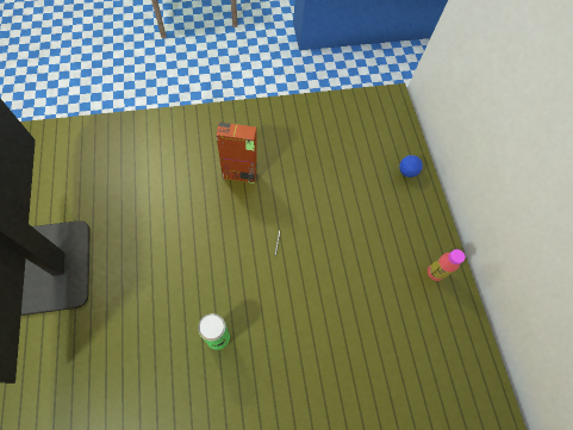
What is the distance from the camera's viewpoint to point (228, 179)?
3.451 ft

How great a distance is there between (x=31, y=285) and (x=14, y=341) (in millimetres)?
207

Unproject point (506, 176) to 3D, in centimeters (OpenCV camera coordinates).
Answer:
(45.4, -7.8, 86.8)

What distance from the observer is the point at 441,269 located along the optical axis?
917 millimetres

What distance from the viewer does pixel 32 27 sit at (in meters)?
2.112

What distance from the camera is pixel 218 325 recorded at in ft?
2.481

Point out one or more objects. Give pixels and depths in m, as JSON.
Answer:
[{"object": "can", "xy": [213, 331], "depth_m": 0.751}, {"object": "ball", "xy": [411, 166], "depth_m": 1.047}, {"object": "box", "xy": [237, 151], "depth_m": 0.936}]

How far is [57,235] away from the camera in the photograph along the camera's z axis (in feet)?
3.098

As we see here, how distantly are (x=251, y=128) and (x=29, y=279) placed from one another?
62.1 cm

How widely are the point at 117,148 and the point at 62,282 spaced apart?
0.387 meters

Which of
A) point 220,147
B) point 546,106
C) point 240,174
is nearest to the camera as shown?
point 546,106

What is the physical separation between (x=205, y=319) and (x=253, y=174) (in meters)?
0.404

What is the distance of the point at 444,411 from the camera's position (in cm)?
84.2

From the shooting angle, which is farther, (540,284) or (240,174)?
(240,174)

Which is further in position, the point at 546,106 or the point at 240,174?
the point at 240,174

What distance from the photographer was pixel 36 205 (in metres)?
0.986

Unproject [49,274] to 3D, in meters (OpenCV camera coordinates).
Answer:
(-0.554, 0.138, 0.900)

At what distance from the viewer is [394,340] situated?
0.900m
